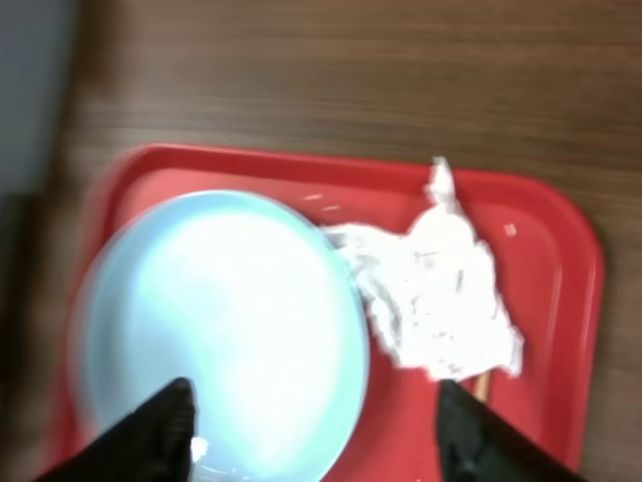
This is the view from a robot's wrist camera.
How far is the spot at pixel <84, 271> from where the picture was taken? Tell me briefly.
The camera is 30.1 centimeters from the spot at pixel <84, 271>.
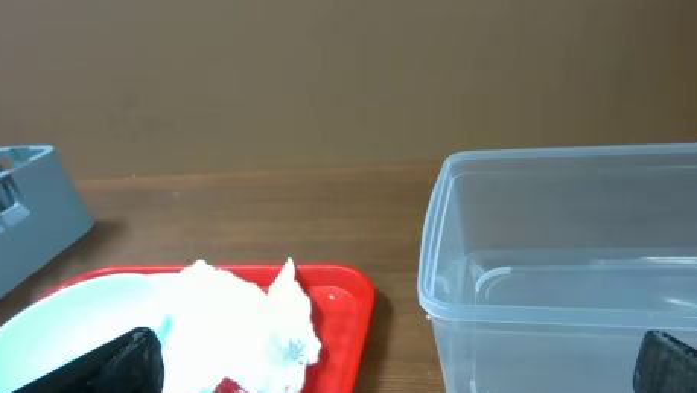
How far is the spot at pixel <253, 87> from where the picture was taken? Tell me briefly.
The camera is 62.9 centimeters from the spot at pixel <253, 87>.
